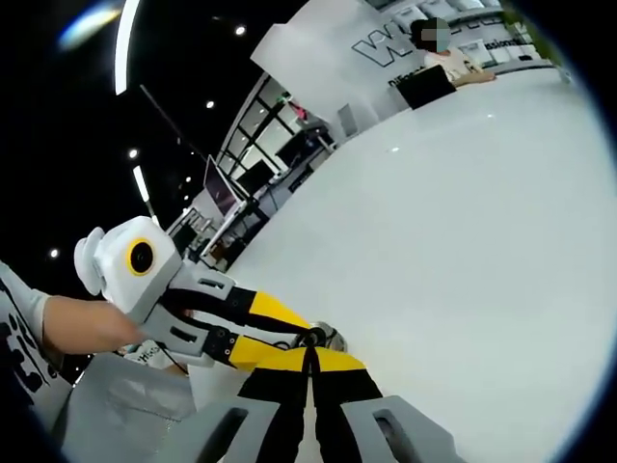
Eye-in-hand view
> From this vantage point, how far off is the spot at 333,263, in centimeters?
roughly 22.8 centimeters
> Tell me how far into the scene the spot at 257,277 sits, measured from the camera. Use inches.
roughly 14.5 inches
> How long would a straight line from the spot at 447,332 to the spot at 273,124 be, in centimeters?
roughly 341.2 centimeters
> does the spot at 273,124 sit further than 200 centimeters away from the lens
yes
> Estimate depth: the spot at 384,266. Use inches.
roughly 6.6 inches
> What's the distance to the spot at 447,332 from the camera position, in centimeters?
roughly 8.9 centimeters
